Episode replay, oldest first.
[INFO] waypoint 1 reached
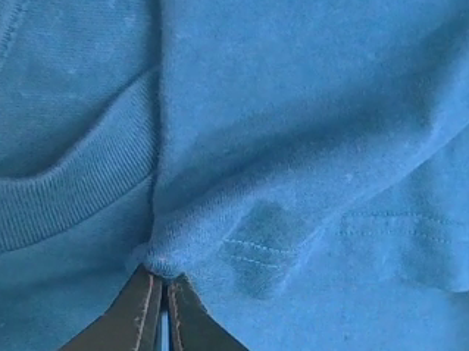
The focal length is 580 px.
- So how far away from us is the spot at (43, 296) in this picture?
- 5.7 inches
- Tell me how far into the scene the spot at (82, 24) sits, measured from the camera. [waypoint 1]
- 4.9 inches
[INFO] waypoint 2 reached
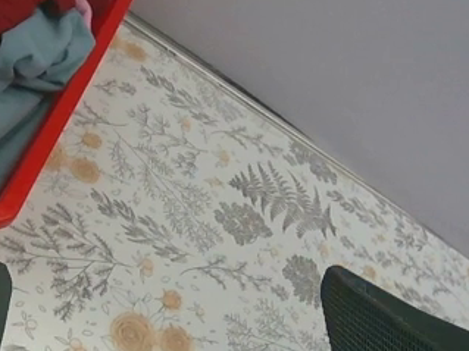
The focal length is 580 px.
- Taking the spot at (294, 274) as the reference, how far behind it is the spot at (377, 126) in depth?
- 6.6 inches
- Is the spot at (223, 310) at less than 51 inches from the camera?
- yep
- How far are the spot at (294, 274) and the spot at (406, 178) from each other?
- 11.5 inches
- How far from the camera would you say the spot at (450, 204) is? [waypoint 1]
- 7.8 inches
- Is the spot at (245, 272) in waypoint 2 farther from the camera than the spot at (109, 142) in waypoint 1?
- yep
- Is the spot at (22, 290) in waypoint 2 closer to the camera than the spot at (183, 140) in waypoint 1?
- nope
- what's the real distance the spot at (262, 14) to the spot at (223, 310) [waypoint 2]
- 14.4 inches
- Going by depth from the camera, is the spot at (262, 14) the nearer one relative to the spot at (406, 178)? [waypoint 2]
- yep
